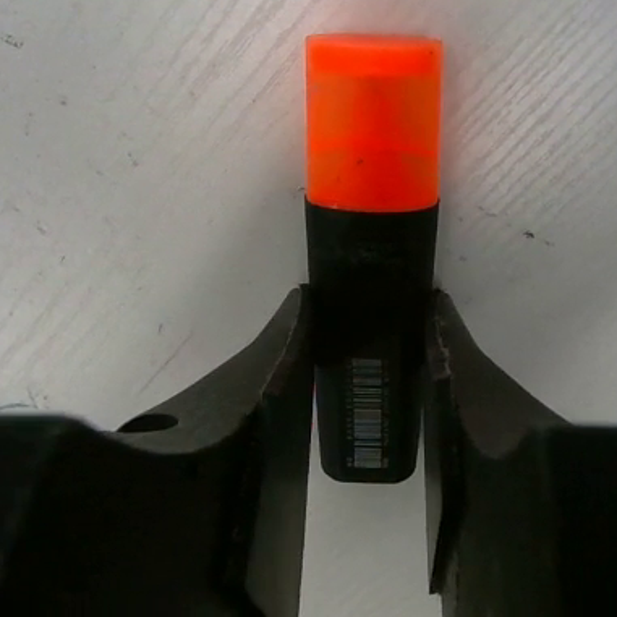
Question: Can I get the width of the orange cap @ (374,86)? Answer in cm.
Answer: around 2.5 cm

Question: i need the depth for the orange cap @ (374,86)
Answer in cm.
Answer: around 11.5 cm

